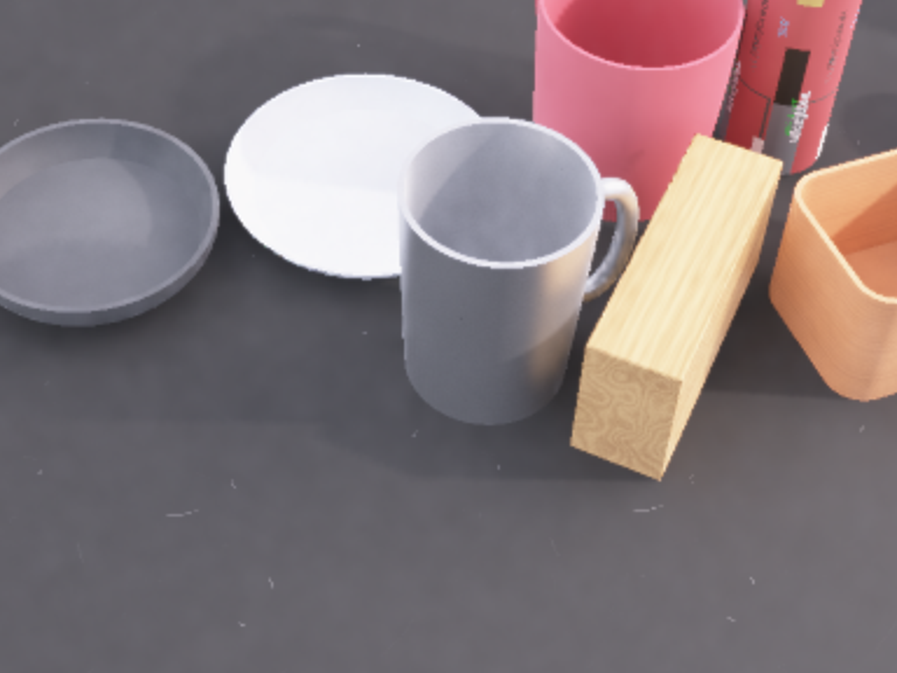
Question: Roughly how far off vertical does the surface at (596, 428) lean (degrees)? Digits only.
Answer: 0

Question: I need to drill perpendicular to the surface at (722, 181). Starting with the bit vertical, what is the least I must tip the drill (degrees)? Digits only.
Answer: 0

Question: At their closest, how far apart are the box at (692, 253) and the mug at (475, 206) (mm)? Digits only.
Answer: 5

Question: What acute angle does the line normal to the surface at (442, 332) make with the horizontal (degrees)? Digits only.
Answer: 3

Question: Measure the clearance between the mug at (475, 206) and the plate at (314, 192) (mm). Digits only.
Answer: 12

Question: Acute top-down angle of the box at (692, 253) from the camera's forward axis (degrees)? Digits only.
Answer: 21

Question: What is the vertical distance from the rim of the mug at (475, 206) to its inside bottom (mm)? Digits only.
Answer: 113

